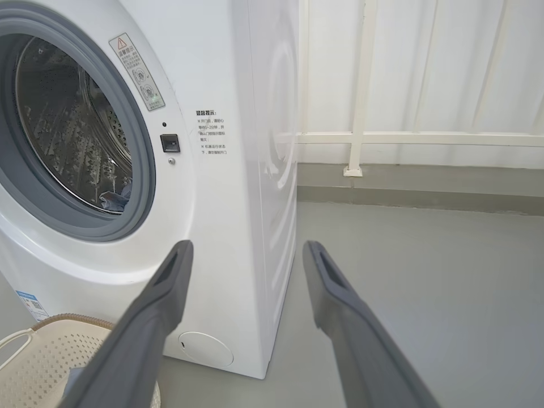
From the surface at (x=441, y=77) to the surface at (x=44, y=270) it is 1.199 m.
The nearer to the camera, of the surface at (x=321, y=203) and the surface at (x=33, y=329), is the surface at (x=33, y=329).
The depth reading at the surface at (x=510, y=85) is 0.916 m.
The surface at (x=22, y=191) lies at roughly 0.416 m from the camera.
